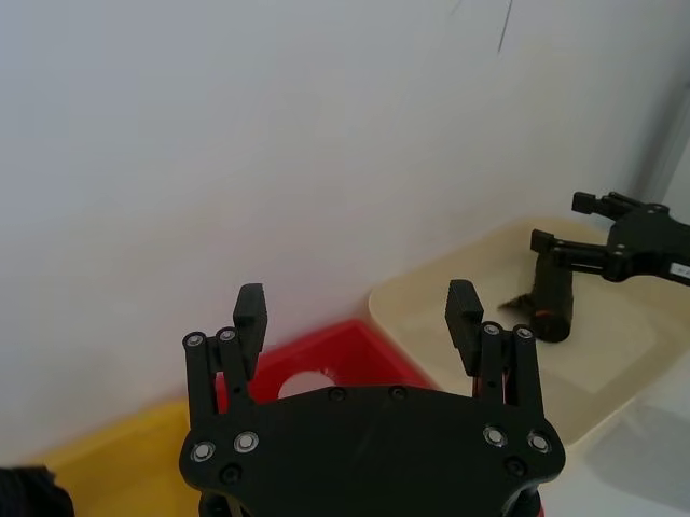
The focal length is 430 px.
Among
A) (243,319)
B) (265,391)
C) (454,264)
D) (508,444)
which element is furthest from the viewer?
(454,264)

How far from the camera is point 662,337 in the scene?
0.509m

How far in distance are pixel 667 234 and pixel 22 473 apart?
1.422ft

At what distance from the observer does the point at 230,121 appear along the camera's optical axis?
0.307m

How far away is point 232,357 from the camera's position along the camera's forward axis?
143 millimetres

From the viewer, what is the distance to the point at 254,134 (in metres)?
0.322

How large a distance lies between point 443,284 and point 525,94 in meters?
0.247

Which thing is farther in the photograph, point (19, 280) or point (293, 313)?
point (293, 313)

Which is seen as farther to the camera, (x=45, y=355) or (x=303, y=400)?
(x=45, y=355)

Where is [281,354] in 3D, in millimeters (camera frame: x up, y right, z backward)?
(-94, -61, -422)

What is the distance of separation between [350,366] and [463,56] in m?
0.342

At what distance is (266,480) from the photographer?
94 millimetres

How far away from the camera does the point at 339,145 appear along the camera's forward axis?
0.375 metres

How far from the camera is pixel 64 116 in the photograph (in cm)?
24.6

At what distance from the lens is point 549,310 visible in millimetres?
495

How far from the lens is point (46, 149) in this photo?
0.248 meters

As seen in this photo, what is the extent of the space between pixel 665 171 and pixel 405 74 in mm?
592

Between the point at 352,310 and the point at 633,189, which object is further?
the point at 633,189

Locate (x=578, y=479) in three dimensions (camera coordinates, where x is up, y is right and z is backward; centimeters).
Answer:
(-20.4, 21.8, -38.9)

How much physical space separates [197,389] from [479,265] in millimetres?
506

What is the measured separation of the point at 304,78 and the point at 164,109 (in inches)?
4.28

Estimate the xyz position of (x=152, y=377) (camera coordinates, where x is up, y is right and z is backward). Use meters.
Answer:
(-0.100, -0.163, -0.359)

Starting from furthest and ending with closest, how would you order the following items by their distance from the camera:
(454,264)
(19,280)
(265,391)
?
(454,264)
(265,391)
(19,280)
